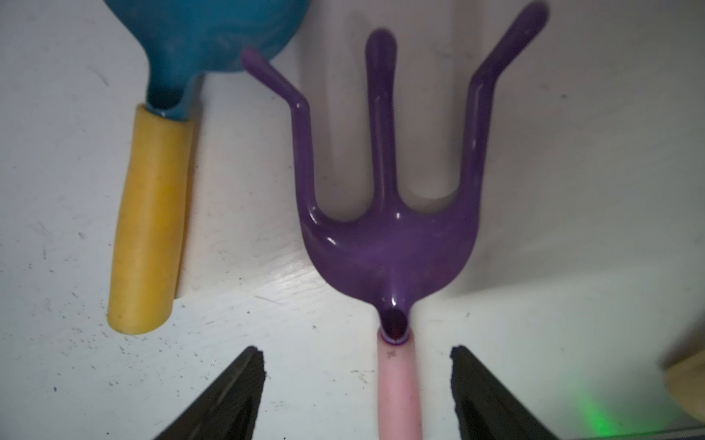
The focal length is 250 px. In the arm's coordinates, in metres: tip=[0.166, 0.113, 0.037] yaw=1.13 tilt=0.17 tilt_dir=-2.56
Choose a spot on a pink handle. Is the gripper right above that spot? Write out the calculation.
Pink handle: at (397, 388)
Going straight down, the gripper lands at: (363, 302)
Offset right in the image ≈ 0.019 m
Offset up in the image ≈ -0.031 m
Image right, in the arm's axes = (cos(yaw), sin(yaw)) = (cos(1.13), sin(1.13)) = (0.427, 0.904)
Image up, in the arm's axes = (-sin(yaw), cos(yaw)) = (-0.904, 0.427)
Move = offset right × image right + offset up × image up = 0.019 × (0.427, 0.904) + (-0.031) × (-0.904, 0.427) = (0.036, 0.004) m
Target = tip + move = (0.166, 0.113) + (0.036, 0.004) = (0.202, 0.117) m
Length of the move = √(0.036² + 0.004²) = 0.036 m
Lined up (within 0.02 m)? 0.036 ≥ 0.02, so no
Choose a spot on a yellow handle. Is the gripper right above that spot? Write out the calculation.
Yellow handle: at (152, 206)
Going straight down, the gripper lands at: (363, 302)
Offset right in the image ≈ -0.078 m
Offset up in the image ≈ 0.051 m
Image right, in the arm's axes = (cos(yaw), sin(yaw)) = (cos(1.13), sin(1.13)) = (0.427, 0.904)
Image up, in the arm's axes = (-sin(yaw), cos(yaw)) = (-0.904, 0.427)
Move = offset right × image right + offset up × image up = -0.078 × (0.427, 0.904) + 0.051 × (-0.904, 0.427) = (-0.079, -0.049) m
Target = tip + move = (0.166, 0.113) + (-0.079, -0.049) = (0.087, 0.064) m
Length of the move = √((-0.079)² + (-0.049)²) = 0.093 m
Lined up (within 0.02 m)? 0.093 ≥ 0.02, so no
